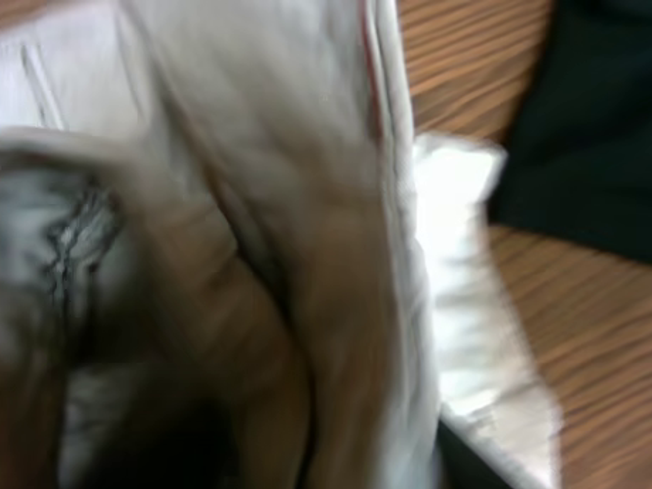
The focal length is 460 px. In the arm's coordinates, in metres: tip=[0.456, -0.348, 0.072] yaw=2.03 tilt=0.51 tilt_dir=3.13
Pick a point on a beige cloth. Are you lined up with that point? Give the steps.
Beige cloth: at (231, 101)
Going straight down, the gripper lands at: (284, 372)
Gap right in the picture ≈ -0.015 m
Gap up in the picture ≈ 0.082 m
Picture right, in the arm's axes = (cos(yaw), sin(yaw)) = (cos(2.03), sin(2.03)) = (-0.443, 0.896)
Picture up, in the arm's axes = (-sin(yaw), cos(yaw)) = (-0.896, -0.443)
Move = gap right × picture right + gap up × picture up = -0.015 × (-0.443, 0.896) + 0.082 × (-0.896, -0.443) = (-0.067, -0.050) m
New position = tip + move = (0.456, -0.348) + (-0.067, -0.050) = (0.389, -0.398) m
Distance to move = √((-0.067)² + (-0.050)²) = 0.084 m
Lined up (within 0.02 m)? 0.084 ≥ 0.02, so no
